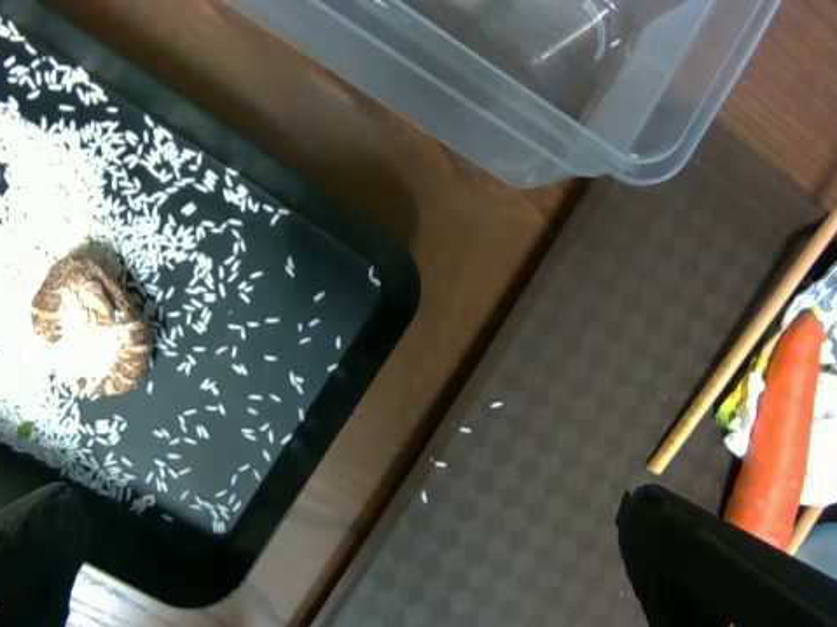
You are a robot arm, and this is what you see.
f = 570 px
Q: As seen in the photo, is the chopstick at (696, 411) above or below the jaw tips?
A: above
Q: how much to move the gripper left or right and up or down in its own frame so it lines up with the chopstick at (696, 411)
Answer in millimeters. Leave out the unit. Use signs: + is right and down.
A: [186, 111]
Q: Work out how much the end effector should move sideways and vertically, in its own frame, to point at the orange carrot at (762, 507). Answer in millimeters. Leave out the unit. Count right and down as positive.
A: [218, 152]
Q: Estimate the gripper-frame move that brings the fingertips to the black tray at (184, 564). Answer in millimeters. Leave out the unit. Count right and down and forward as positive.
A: [-83, 156, 121]
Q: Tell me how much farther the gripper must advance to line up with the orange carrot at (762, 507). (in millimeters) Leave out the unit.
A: 155
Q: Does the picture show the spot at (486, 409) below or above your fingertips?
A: above
